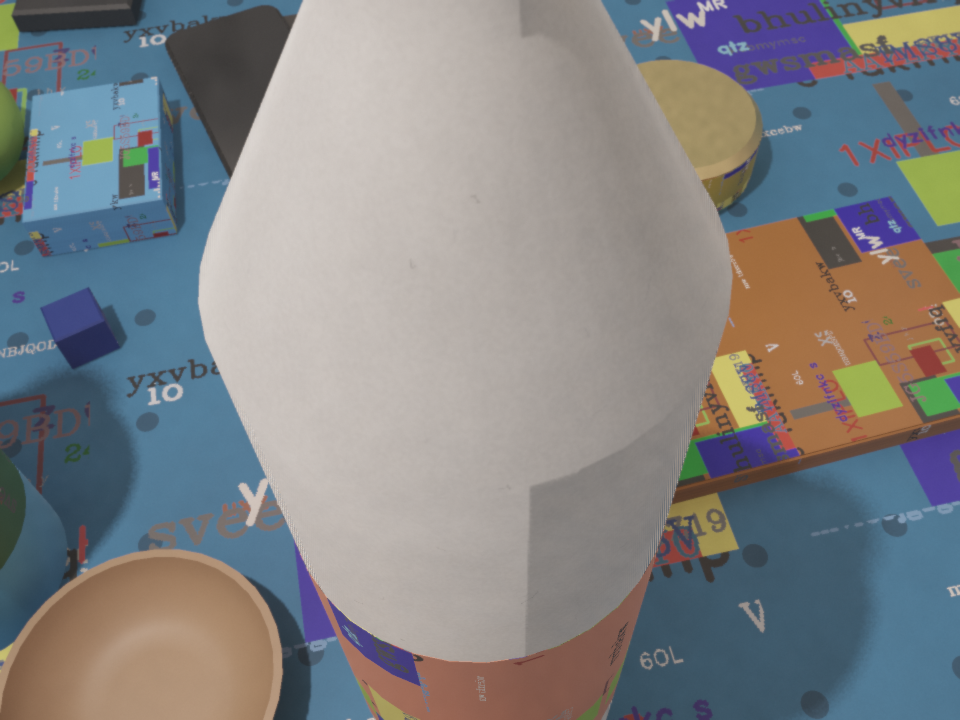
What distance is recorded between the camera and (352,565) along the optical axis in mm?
173

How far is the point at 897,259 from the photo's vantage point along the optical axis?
442 millimetres

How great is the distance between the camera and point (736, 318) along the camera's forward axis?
16.75 inches

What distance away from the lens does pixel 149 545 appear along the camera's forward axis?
386mm

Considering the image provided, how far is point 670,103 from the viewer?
0.472m

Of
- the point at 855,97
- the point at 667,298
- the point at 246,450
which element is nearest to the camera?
the point at 667,298

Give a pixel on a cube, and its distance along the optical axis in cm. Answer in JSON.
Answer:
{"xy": [79, 328], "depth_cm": 42.0}

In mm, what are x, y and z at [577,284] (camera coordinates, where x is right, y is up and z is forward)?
(13, 10, 127)

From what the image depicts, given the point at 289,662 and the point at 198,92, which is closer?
the point at 289,662

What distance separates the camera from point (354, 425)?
136 millimetres

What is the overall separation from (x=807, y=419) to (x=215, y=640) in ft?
0.808

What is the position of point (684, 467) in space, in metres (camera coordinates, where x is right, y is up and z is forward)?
(0.081, -0.042, 0.385)

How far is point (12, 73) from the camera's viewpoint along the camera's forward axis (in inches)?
21.77

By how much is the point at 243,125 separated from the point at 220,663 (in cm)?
28.2

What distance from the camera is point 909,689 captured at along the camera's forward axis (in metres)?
0.347

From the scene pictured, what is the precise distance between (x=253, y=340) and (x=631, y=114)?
0.202ft

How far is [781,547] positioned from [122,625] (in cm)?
25.1

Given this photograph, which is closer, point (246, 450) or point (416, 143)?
point (416, 143)
